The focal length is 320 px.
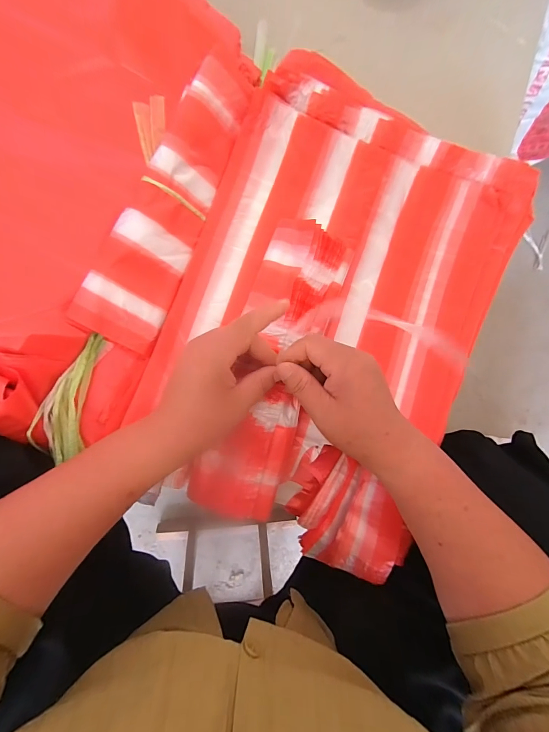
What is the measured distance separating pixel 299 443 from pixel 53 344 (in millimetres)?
275

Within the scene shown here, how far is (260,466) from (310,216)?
0.274 m

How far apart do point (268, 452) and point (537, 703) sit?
0.254 meters

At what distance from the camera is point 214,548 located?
0.762 m

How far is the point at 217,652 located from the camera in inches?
10.06

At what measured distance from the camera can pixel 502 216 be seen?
36.0cm

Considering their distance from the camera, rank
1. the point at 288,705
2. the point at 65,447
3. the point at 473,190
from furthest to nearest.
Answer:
the point at 473,190, the point at 65,447, the point at 288,705

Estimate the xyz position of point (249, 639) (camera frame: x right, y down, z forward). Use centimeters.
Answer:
(-2.1, 22.8, 27.0)

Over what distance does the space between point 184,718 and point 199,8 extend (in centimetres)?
61.3

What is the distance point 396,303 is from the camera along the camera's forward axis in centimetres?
36.7

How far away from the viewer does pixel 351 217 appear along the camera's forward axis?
36.4cm

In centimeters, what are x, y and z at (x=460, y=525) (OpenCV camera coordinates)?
(14.6, 12.5, 25.4)

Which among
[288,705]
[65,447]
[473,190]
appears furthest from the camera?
[473,190]

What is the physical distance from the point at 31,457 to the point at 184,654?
220 mm

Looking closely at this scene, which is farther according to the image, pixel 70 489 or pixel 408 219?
pixel 408 219

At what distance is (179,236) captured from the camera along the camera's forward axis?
0.337 metres

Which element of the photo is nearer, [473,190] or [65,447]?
[65,447]

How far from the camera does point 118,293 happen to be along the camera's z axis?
1.062 feet

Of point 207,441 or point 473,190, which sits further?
point 473,190

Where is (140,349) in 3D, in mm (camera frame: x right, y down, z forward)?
(-136, -17, 331)

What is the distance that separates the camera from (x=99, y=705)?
0.217 m

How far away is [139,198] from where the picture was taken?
1.064 feet

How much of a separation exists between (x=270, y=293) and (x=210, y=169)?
0.500 feet
